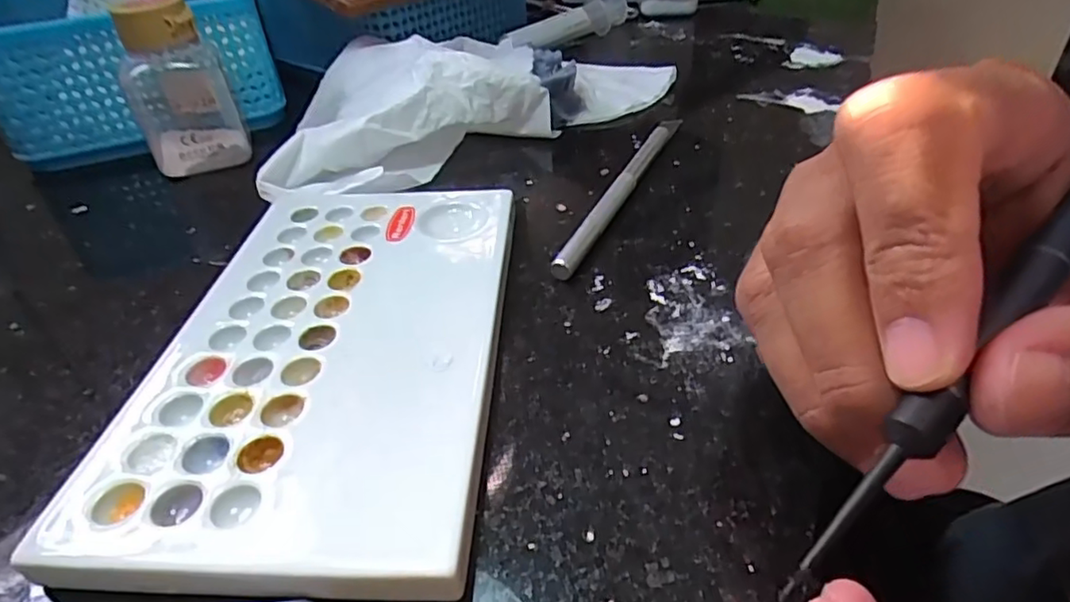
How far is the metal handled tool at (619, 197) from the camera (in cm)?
25.1
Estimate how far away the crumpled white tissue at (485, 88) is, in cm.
31.0
